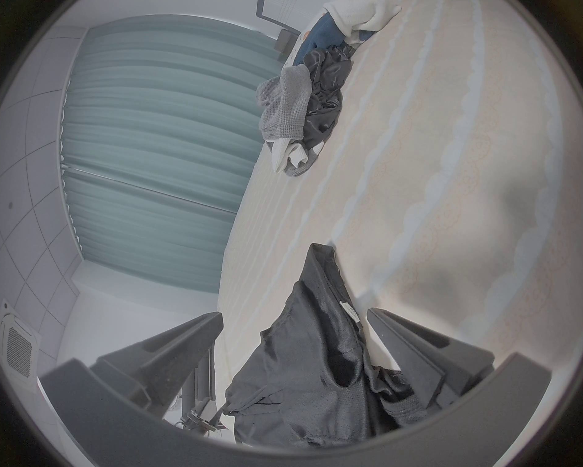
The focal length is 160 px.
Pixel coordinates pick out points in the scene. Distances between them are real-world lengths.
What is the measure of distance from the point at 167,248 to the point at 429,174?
2.374 m

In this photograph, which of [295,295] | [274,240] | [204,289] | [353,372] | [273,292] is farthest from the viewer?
[204,289]

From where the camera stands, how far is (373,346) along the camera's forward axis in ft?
0.346

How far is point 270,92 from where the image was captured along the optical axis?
0.843ft

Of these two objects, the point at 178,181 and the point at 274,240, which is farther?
the point at 178,181

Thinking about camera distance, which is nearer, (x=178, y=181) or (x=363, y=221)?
(x=363, y=221)

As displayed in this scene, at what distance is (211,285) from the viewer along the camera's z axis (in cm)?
233.1

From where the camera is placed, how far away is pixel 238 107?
1144 mm

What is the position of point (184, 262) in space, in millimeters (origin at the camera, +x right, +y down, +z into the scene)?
(-1468, 392, 1922)

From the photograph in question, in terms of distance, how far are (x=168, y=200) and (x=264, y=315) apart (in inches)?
68.71

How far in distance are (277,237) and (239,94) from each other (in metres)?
1.488

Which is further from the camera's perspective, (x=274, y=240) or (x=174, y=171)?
(x=174, y=171)

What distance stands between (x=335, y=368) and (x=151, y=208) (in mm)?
2073

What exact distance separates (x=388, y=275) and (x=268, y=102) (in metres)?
0.344

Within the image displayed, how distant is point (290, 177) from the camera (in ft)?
1.192

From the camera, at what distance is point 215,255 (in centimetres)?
199.9

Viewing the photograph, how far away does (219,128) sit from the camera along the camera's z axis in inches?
47.34

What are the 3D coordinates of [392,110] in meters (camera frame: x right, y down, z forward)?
(0.115, -0.141, 0.135)

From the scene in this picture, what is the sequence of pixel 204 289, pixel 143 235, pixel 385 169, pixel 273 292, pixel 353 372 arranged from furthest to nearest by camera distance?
pixel 204 289
pixel 143 235
pixel 273 292
pixel 385 169
pixel 353 372

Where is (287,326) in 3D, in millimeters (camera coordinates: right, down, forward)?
(-6, 133, 208)

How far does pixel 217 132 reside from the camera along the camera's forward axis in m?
1.220

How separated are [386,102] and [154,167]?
1.856 meters

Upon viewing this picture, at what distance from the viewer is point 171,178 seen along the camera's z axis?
1.306m
